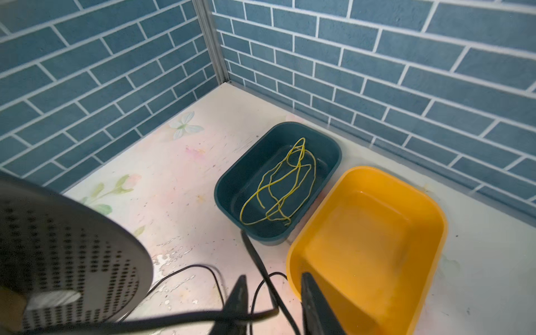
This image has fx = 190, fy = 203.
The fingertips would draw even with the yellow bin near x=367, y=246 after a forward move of 17.9cm.
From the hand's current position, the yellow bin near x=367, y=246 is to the right.
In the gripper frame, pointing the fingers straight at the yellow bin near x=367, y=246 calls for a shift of 16.8cm right and 16.4cm down.
